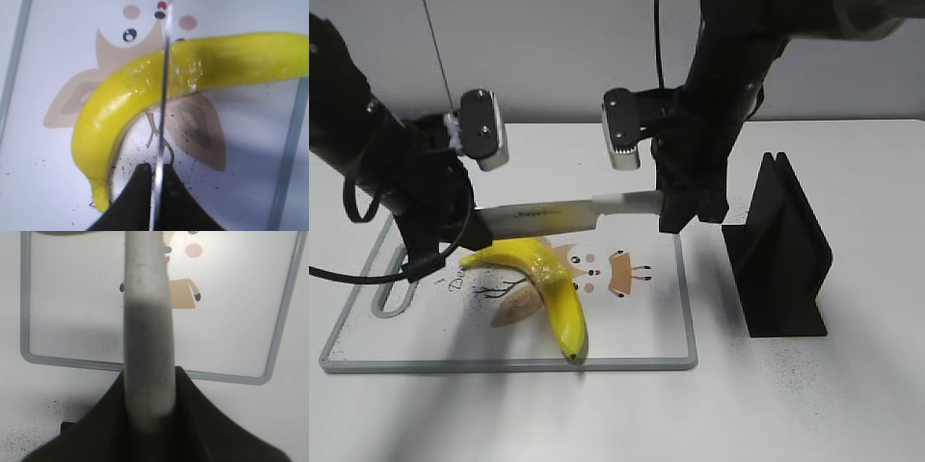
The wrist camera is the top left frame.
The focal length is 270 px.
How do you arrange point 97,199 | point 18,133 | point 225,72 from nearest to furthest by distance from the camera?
point 225,72 < point 97,199 < point 18,133

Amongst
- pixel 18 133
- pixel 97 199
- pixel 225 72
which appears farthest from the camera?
pixel 18 133

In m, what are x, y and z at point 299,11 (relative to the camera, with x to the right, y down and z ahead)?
(0.103, -0.075, 0.200)

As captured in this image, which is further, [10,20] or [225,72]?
[10,20]

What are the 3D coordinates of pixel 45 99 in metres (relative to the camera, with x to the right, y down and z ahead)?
(-0.086, -0.013, 0.216)

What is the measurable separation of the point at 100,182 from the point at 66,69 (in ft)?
0.30

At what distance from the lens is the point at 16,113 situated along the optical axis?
0.716 ft

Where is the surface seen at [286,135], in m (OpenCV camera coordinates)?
(0.093, 0.015, 0.198)

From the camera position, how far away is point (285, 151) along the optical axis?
0.20m

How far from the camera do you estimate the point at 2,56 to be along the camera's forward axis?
22.1 cm

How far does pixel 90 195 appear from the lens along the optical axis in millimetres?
210

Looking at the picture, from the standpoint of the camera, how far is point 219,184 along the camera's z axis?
0.20 metres

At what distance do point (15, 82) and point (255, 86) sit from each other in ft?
0.61

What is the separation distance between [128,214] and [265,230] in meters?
0.15

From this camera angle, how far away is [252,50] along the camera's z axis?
171 millimetres

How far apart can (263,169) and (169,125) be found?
7.3 centimetres

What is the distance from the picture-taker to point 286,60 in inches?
6.68

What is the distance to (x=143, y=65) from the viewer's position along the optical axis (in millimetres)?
175

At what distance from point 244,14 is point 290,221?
15.2 centimetres

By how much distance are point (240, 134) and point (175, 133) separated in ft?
0.15

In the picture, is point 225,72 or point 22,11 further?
point 22,11

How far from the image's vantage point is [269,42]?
170mm

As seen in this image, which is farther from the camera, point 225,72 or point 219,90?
point 219,90
